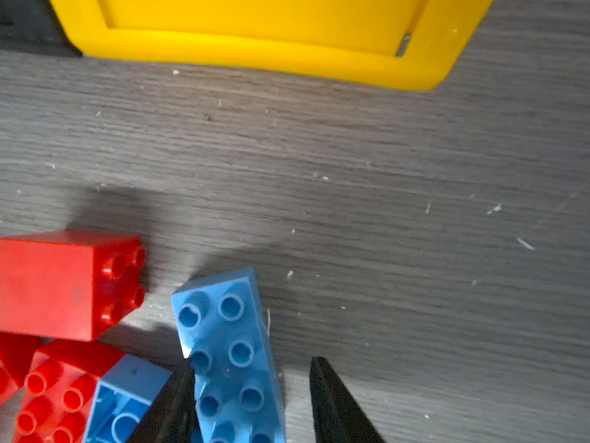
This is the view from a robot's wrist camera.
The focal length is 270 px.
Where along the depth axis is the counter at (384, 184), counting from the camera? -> Looks like 12 centimeters.
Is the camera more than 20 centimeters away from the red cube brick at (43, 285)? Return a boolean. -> False
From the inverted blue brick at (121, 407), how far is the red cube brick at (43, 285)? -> Best guess: 6 centimeters.
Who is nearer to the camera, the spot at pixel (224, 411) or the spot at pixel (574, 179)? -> Should be the spot at pixel (224, 411).
